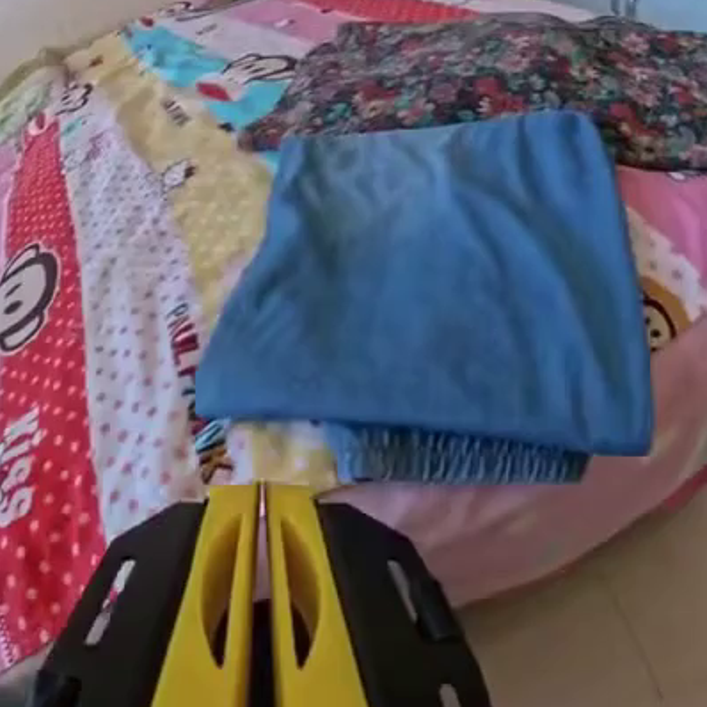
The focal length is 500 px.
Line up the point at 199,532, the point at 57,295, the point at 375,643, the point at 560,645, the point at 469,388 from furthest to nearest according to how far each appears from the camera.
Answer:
the point at 560,645 > the point at 57,295 > the point at 469,388 > the point at 199,532 > the point at 375,643

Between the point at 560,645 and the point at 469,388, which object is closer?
the point at 469,388

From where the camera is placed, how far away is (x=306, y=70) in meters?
0.633

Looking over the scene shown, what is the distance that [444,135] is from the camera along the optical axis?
38.5 cm

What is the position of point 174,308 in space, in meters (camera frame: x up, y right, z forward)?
(0.043, -0.149, 0.412)

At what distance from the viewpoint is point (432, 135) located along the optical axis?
1.277 feet

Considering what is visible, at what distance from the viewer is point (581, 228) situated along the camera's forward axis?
0.970 ft

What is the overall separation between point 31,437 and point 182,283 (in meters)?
0.188

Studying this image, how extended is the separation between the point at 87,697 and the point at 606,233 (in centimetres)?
32.7

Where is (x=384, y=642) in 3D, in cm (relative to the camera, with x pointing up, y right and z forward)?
(-4.5, 0.7, 7.1)

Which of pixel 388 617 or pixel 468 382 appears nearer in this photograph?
pixel 388 617

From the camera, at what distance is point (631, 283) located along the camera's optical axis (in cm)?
26.7

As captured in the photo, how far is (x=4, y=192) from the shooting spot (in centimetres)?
75.5

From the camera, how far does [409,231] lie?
33.6 centimetres

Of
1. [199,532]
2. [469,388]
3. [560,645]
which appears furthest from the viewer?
[560,645]

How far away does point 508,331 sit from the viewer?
0.899ft

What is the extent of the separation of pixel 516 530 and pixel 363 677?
318 mm

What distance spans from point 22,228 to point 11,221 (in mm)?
59

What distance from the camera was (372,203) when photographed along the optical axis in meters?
0.364

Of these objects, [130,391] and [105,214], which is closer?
[130,391]

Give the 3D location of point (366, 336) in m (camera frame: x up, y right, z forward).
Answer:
(0.010, 0.008, 0.297)

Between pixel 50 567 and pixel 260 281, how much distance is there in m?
0.249

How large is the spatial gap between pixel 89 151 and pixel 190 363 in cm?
57.0
